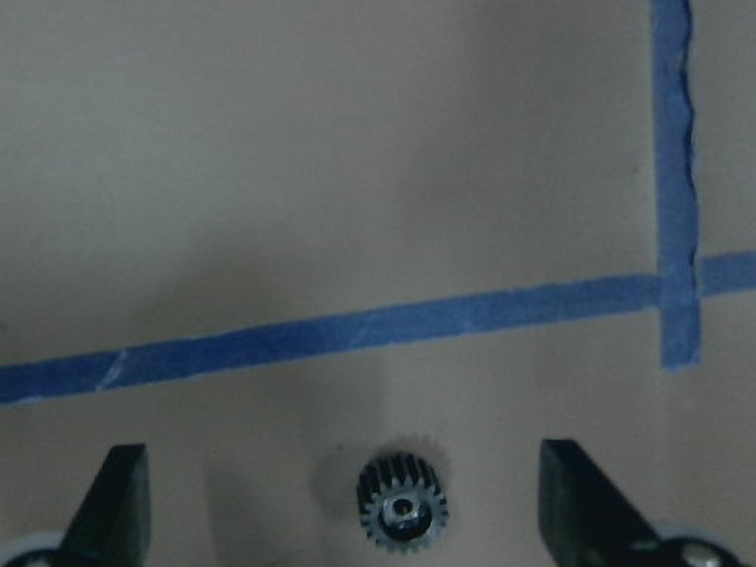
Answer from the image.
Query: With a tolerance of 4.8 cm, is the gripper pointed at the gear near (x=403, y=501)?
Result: Yep.
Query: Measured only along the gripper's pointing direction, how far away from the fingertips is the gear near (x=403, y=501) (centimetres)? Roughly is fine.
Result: 1 cm along the approach axis.
